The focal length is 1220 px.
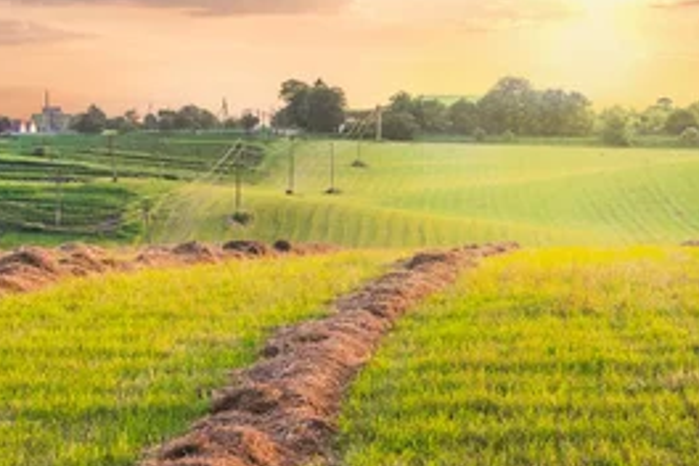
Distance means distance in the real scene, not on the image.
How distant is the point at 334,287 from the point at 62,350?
26.2 feet

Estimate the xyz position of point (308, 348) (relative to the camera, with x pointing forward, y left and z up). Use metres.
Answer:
(16.07, 0.50, -1.47)

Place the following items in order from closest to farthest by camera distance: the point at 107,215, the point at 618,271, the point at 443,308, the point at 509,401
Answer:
the point at 509,401 → the point at 443,308 → the point at 618,271 → the point at 107,215

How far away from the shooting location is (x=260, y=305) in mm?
21723

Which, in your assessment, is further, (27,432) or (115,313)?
(115,313)

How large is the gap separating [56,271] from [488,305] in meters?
11.0

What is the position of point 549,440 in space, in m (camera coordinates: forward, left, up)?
(11.25, -1.84, -1.91)

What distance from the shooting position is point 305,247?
143ft

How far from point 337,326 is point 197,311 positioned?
13.7 ft

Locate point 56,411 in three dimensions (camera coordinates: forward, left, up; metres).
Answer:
(13.47, 3.00, -1.84)

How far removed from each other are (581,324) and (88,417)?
27.5 feet

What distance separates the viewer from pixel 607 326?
1843 centimetres

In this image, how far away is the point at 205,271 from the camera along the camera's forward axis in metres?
30.1

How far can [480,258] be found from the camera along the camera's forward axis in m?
34.5

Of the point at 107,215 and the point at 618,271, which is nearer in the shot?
the point at 618,271

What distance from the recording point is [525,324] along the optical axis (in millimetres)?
18759

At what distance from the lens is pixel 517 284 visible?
24772 millimetres

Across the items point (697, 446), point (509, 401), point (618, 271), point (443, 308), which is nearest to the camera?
point (697, 446)

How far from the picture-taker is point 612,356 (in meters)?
15.5

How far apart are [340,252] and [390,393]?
26698 mm

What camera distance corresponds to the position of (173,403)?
13.6m

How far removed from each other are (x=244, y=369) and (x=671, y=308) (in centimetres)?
838
